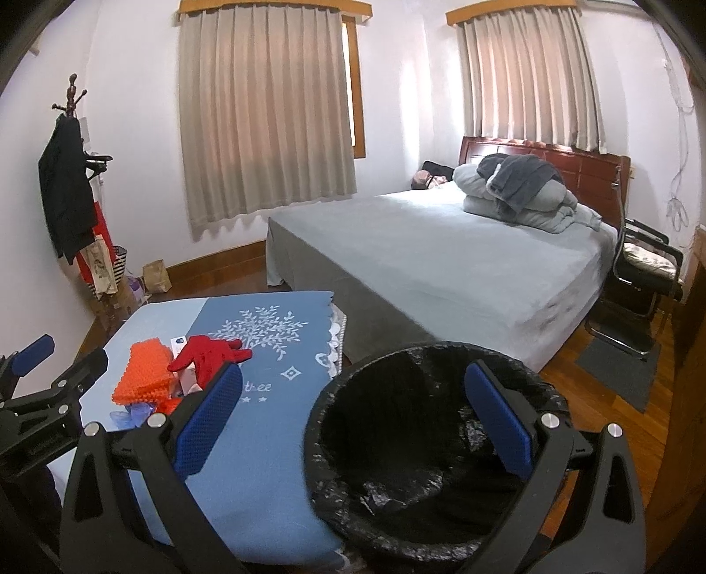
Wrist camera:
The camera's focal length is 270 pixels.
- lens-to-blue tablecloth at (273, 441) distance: 293 millimetres
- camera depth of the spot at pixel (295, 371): 409 millimetres
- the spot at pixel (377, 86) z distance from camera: 2207 millimetres
